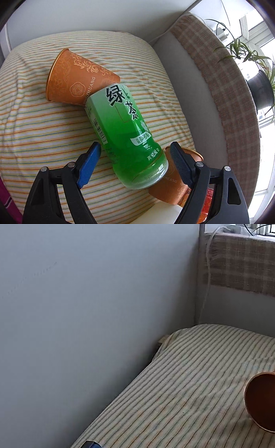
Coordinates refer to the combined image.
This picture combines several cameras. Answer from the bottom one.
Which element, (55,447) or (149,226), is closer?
(55,447)

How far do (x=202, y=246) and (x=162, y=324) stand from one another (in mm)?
227

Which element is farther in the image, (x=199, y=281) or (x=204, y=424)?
(x=199, y=281)

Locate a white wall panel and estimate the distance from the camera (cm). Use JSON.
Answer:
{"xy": [42, 284], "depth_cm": 27.3}

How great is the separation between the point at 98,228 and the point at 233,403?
299mm

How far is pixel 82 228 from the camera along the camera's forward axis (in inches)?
11.73

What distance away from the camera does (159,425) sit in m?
0.26

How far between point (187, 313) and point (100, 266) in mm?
321

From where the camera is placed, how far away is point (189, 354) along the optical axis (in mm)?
401

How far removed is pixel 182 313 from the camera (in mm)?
584

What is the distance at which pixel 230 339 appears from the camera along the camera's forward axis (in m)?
0.44

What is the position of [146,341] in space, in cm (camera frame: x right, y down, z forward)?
(1.7, 1.0, 48.5)

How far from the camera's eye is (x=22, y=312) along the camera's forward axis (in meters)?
0.26

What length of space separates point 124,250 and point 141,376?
19.9cm

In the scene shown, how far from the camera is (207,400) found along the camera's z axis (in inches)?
11.57

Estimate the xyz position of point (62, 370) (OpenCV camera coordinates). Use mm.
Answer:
(-105, 43, 326)

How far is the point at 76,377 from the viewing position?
0.35 meters

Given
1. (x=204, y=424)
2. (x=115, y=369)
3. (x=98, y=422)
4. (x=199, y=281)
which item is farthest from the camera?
(x=199, y=281)
